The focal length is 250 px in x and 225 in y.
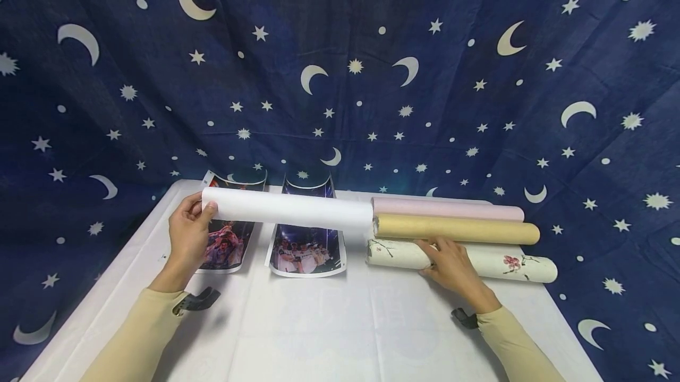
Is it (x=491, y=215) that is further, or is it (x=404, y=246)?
(x=491, y=215)

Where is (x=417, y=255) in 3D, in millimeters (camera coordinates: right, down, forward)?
(180, 163, 564)

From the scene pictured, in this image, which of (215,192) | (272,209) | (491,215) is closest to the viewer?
(215,192)

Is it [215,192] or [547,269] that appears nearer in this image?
[215,192]

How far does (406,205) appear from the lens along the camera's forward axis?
668mm

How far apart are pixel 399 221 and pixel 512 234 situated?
285 millimetres

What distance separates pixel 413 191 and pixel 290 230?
420 mm

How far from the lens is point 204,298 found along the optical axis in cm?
40.2

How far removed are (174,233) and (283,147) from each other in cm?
37.0

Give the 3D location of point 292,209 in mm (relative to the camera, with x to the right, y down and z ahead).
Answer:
(-101, 45, 558)

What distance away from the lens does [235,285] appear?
0.538m

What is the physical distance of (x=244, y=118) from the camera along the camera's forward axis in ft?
2.024

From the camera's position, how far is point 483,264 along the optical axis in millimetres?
568

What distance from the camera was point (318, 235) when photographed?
0.647 metres

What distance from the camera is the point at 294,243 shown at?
62.0cm

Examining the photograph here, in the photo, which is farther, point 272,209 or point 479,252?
point 479,252

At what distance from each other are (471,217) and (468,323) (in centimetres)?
28.7

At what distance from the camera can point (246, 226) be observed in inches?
24.01

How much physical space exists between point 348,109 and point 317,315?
1.727 feet

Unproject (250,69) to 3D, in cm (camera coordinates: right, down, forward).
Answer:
(-18.7, -29.2, 53.2)

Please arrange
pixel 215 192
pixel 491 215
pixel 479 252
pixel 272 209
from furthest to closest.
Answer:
pixel 491 215, pixel 479 252, pixel 272 209, pixel 215 192

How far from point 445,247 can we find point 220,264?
505 millimetres

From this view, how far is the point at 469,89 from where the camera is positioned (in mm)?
591
